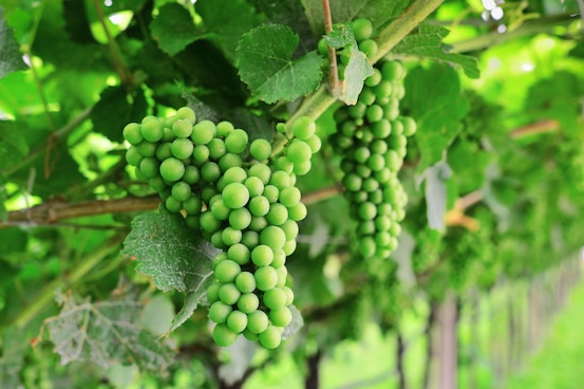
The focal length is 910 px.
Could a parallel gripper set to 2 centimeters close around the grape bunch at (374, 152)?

No.

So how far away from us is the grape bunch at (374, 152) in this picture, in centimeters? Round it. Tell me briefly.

The grape bunch at (374, 152) lies at roughly 53 centimeters from the camera.

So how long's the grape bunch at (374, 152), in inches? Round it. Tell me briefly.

In real life, the grape bunch at (374, 152) is about 5 inches long.

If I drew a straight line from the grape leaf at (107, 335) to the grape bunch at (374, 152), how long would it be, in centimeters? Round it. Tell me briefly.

distance from the grape leaf at (107, 335) to the grape bunch at (374, 152) is roughly 21 centimeters

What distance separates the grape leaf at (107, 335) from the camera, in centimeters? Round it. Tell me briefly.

The distance from the camera to the grape leaf at (107, 335) is 59 centimeters.

